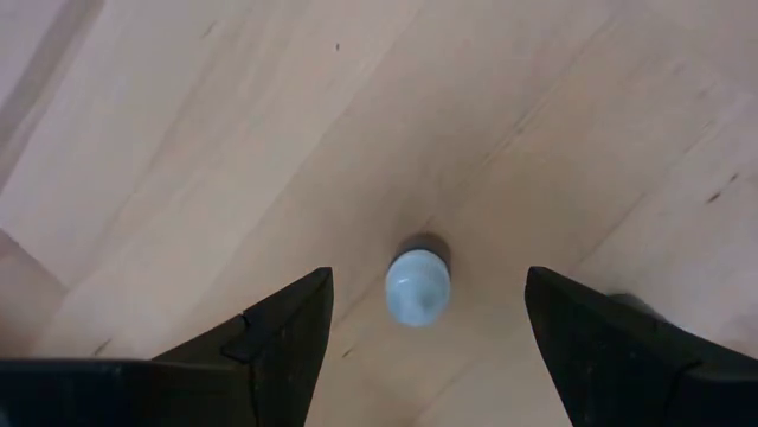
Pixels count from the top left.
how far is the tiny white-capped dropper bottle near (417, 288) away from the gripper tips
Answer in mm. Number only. 3
